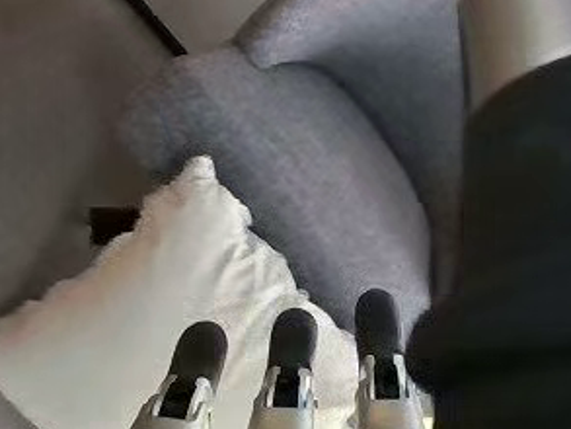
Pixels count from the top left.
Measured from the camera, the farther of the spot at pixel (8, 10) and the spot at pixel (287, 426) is the spot at pixel (8, 10).
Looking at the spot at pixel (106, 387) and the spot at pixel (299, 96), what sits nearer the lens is the spot at pixel (106, 387).
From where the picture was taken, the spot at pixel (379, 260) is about 87.8 centimetres away.
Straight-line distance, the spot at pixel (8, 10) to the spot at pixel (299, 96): 58.6 centimetres.
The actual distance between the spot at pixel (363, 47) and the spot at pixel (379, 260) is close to 46.4 centimetres.
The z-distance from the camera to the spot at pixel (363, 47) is 113.1 centimetres.
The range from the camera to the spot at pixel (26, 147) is 99.0 centimetres.
